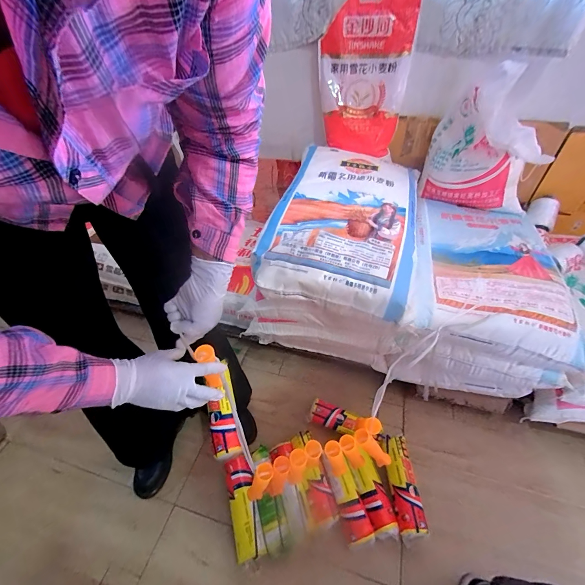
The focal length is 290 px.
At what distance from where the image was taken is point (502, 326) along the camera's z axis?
693 millimetres

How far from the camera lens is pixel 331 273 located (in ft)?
2.298

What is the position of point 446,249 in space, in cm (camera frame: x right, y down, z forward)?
(46.9, -13.2, 89.2)

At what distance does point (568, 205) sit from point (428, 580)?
1373 mm

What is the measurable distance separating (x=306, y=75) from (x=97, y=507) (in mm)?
1499

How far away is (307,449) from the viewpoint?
58.7cm

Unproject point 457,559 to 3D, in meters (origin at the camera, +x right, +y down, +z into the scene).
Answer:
(0.392, 0.636, 0.699)

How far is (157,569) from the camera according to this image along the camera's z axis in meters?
0.699

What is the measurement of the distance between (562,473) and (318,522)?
69.3cm

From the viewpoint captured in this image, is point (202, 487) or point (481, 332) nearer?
point (481, 332)

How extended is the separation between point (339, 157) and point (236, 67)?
79.8 cm

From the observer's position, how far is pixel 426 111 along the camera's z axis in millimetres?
1028

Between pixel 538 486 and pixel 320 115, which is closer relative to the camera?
pixel 538 486

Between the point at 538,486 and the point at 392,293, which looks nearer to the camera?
the point at 392,293

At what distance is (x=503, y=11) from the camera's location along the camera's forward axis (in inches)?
32.57

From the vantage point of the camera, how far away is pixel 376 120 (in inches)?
40.09

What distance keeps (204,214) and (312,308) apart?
44.4 cm

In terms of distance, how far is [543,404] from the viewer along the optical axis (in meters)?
0.775

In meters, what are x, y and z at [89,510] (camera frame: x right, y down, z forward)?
(-0.541, 0.581, 0.781)

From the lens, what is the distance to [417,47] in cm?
92.2

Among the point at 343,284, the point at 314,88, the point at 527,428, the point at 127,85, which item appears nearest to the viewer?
the point at 127,85

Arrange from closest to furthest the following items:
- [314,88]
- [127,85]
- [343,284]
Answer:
[127,85] < [343,284] < [314,88]

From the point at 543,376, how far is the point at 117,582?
1128 mm
